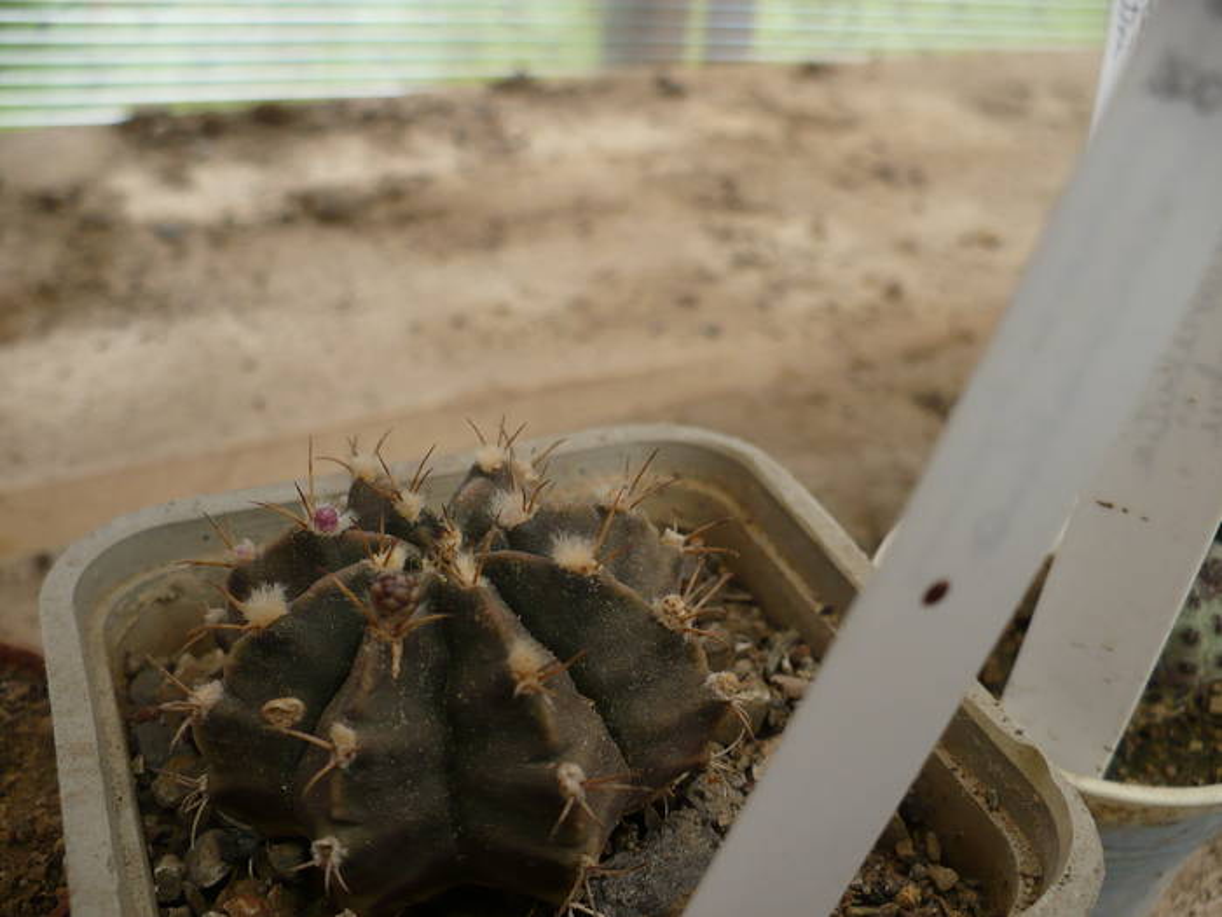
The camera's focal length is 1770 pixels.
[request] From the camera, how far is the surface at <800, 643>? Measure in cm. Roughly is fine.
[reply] Around 16 centimetres.
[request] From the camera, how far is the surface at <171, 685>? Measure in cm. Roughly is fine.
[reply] Around 15 centimetres.
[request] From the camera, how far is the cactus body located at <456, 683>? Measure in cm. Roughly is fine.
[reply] Around 13 centimetres.
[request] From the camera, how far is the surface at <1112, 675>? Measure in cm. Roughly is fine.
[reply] Around 16 centimetres.
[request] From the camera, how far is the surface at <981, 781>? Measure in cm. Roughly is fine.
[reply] Around 15 centimetres.
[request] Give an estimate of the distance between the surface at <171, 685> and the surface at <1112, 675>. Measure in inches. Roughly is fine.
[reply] Around 3 inches.
